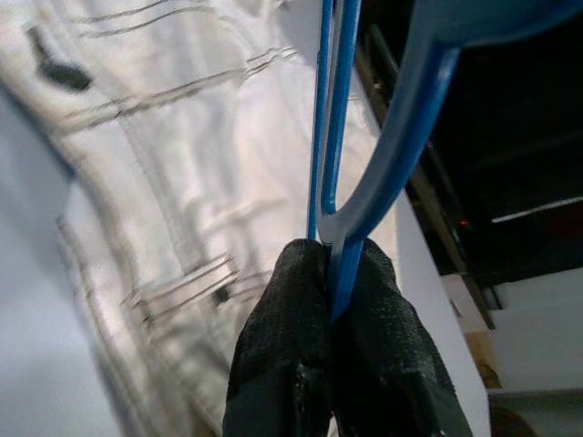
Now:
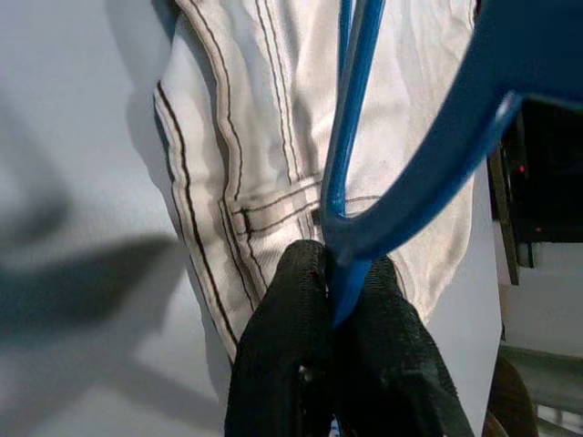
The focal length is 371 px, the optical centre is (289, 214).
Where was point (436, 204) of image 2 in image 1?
on the gripper
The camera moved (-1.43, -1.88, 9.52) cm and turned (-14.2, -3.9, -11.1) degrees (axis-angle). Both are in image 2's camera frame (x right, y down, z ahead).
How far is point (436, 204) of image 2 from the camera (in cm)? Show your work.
In image 1: it moves with the camera, so can't triangulate
Depth by eye: about 6.5 cm
